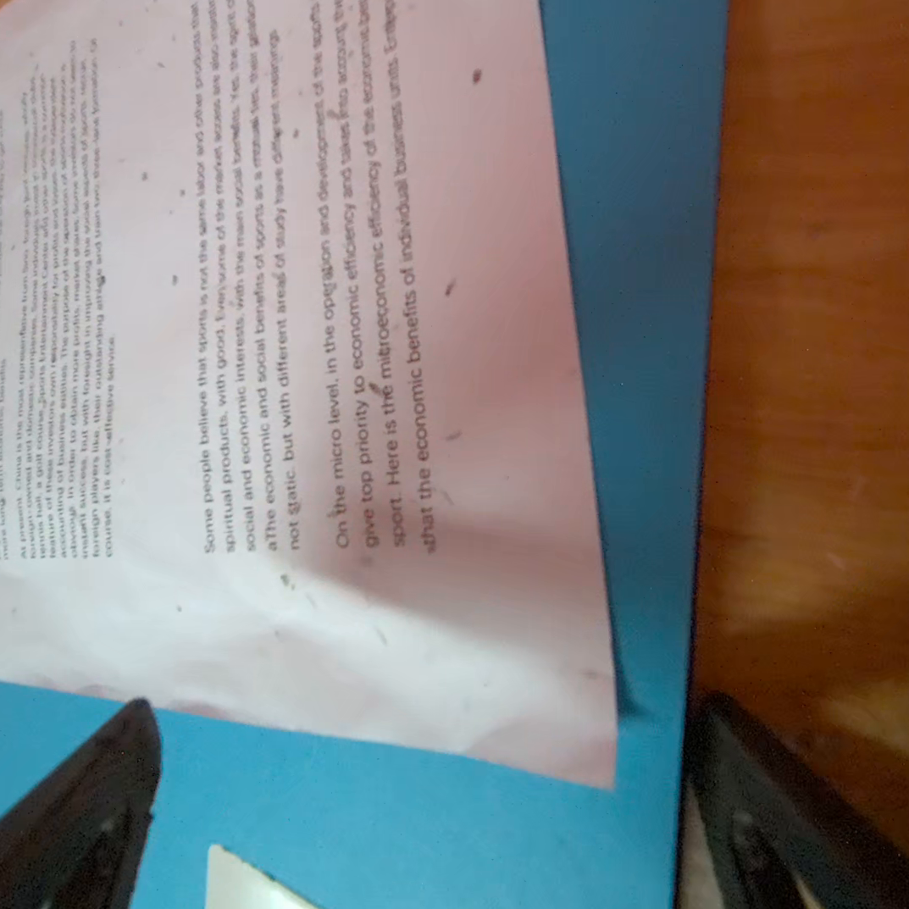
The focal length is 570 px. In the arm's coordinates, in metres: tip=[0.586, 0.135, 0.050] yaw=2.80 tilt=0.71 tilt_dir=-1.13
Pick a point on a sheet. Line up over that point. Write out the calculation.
Sheet: at (229, 464)
Spot straight below the gripper: (453, 695)
Offset right in the image ~ -0.056 m
Offset up in the image ~ 0.037 m
Image right, in the arm's axes = (cos(yaw), sin(yaw)) = (cos(2.80), sin(2.80)) = (-0.942, 0.335)
Image up, in the arm's axes = (-sin(yaw), cos(yaw)) = (-0.335, -0.942)
Move = offset right * image right + offset up * image up = -0.056 * (-0.942, 0.335) + 0.037 * (-0.335, -0.942) = (0.040, -0.054) m
Goal = tip + move = (0.586, 0.135) + (0.040, -0.054) = (0.626, 0.081) m
Length of the move = sqrt(0.040**2 + (-0.054)**2) = 0.067 m
Already lined up (within 0.02 m)? 0.067 >= 0.02, so no
